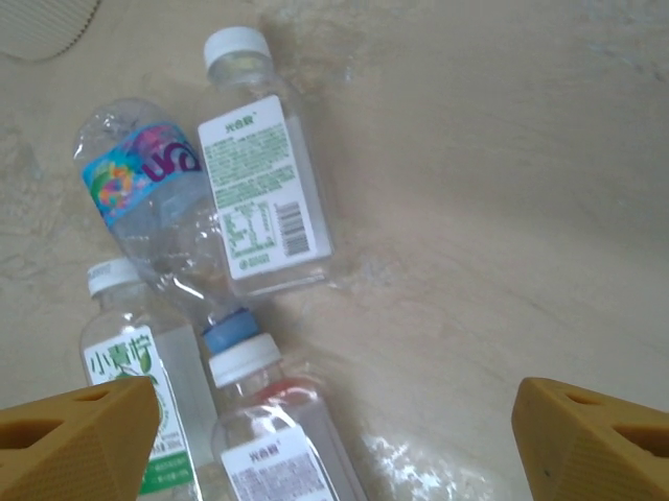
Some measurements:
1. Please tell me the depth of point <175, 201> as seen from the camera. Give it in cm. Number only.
24.3
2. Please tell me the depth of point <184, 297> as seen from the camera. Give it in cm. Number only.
25.6
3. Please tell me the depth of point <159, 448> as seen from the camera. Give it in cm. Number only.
23.6
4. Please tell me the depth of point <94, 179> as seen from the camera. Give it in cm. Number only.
24.3
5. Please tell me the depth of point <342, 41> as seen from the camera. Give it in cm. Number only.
26.0
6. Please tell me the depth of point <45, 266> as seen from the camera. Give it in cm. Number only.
32.1
